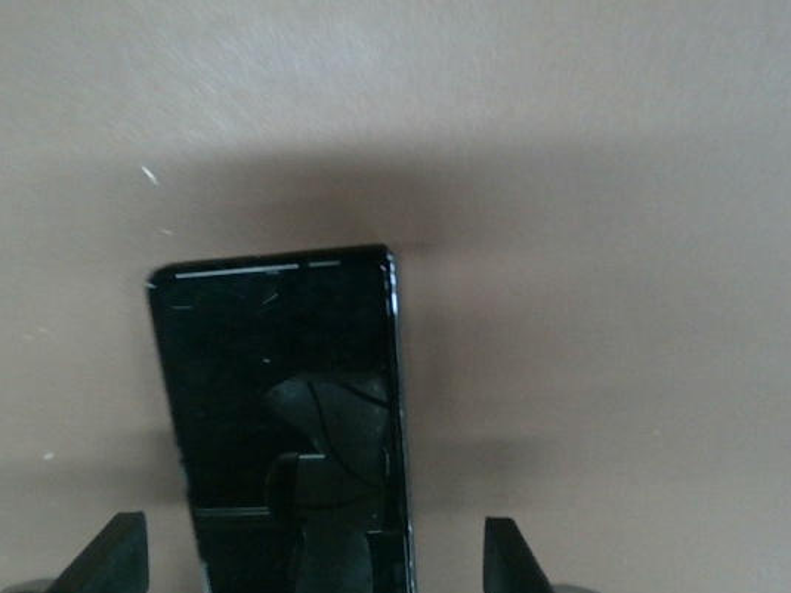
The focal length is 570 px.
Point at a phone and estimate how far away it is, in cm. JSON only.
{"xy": [281, 349], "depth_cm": 15.5}
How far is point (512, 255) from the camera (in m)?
0.170
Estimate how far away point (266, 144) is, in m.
0.159
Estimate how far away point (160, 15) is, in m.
0.149
